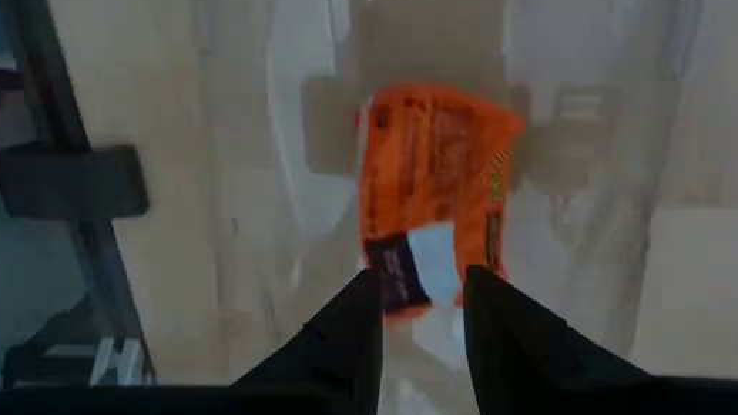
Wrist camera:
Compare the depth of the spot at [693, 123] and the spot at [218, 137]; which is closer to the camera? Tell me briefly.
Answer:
The spot at [693, 123] is nearer.
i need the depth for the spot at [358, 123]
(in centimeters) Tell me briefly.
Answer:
14.9 cm or so.
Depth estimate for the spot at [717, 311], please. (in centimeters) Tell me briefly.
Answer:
15.3 cm, roughly.
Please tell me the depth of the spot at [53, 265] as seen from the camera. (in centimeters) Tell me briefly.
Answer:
Maybe 19.0 cm.
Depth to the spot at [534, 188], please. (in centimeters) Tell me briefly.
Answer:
Close to 14.8 cm.
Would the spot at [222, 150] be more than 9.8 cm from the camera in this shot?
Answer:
Yes.
